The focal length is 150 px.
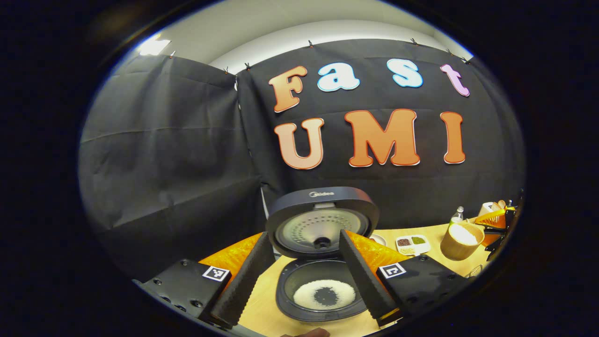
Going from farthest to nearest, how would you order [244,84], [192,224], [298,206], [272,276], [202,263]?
[244,84], [192,224], [272,276], [298,206], [202,263]

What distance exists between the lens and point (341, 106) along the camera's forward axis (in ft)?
2.279

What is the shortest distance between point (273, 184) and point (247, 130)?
1.646 feet

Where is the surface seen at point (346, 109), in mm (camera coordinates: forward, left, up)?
(684, -239, 349)

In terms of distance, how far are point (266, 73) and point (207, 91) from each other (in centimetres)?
45.5

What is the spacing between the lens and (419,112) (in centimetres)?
50.1

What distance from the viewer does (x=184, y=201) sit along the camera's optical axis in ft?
1.683

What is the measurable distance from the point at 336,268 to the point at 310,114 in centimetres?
81.0

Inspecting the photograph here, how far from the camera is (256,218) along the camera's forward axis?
992 mm

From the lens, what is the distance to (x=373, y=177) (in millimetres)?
678

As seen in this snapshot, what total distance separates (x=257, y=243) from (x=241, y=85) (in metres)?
1.278

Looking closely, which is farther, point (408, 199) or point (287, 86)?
point (287, 86)

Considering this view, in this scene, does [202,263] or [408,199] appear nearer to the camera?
[202,263]

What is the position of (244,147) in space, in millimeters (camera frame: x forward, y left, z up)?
(1023, 407, 186)

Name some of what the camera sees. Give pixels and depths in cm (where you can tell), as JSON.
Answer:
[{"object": "rice cooker", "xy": [323, 290]}, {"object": "small divided dish", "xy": [410, 242], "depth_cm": 46.6}]

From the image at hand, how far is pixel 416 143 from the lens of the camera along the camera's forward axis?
0.544 metres

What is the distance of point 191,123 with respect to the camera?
2.015 ft

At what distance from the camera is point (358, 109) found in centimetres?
65.4
